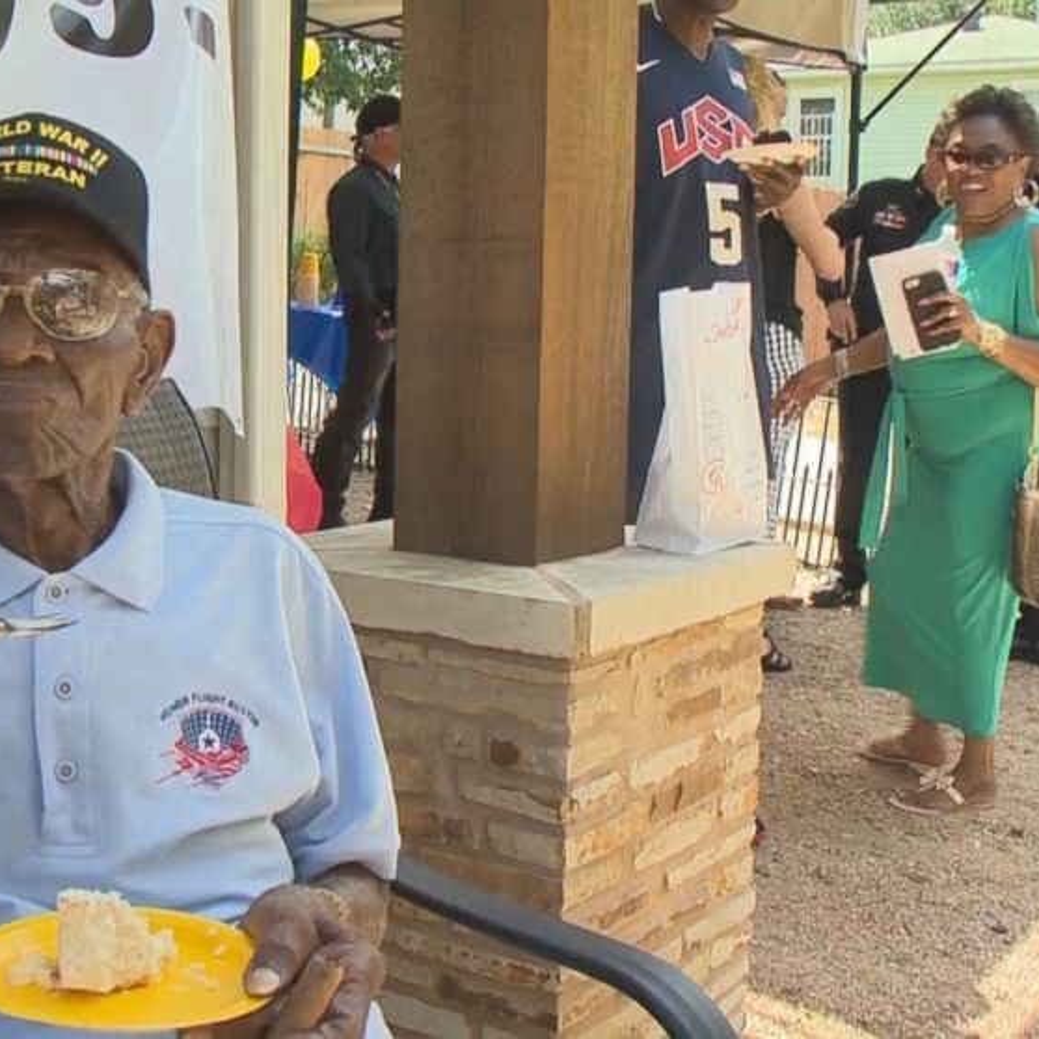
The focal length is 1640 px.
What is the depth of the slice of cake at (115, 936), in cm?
135.6
